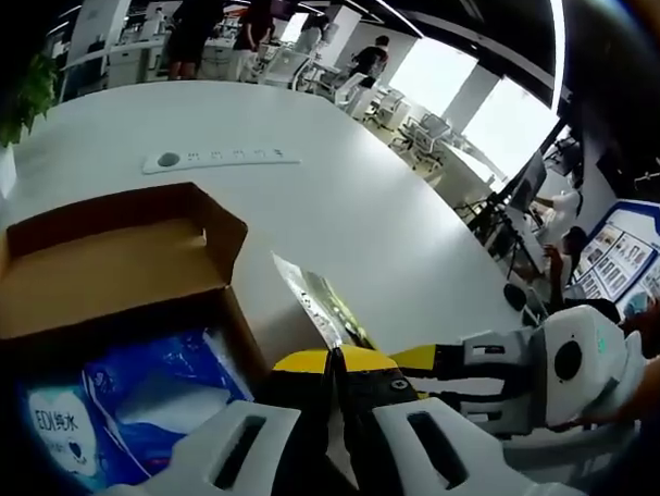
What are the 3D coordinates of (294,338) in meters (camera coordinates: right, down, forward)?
(-0.036, 0.089, 0.212)

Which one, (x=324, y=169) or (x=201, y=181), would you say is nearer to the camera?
(x=201, y=181)

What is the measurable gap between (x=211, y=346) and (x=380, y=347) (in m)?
0.189

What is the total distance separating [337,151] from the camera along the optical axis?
53.2 cm

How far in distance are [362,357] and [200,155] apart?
39.0cm

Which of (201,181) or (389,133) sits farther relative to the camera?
(389,133)

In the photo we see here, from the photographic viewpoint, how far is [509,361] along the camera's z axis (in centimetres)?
10.8

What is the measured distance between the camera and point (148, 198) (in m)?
0.184

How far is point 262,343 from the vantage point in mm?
196

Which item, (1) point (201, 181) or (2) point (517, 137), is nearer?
(1) point (201, 181)

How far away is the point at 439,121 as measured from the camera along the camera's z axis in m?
3.152

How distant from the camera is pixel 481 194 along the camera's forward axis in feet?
5.359

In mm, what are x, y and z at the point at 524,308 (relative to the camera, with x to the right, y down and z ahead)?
(557, 178, 464)

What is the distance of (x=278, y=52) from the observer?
157.8cm

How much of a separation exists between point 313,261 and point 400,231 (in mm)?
206

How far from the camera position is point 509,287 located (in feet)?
1.528

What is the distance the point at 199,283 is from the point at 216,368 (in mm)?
52

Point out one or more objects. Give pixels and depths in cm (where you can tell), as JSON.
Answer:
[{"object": "power strip", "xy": [222, 158], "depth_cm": 34.2}, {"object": "white table", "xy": [339, 193], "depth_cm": 41.1}, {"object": "box", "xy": [111, 270]}]
